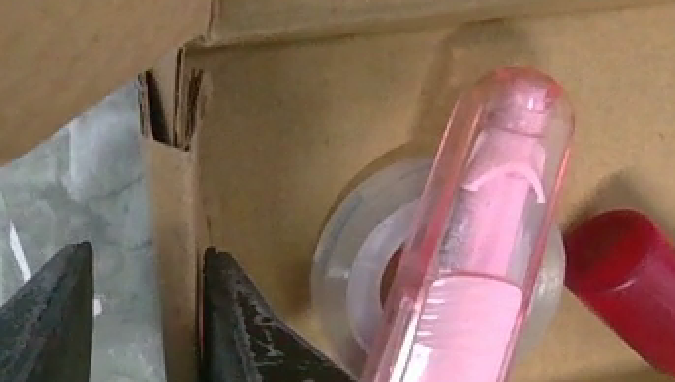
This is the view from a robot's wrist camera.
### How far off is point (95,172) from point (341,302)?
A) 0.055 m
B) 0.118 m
A)

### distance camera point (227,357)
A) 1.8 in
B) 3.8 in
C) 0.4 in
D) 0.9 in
B)

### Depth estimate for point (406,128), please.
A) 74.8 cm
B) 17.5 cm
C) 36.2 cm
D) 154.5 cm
B)

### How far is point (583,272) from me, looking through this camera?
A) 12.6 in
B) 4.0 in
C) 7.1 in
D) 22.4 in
C)

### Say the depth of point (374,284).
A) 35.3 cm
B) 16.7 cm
B)

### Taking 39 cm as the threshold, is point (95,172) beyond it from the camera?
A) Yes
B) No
B)

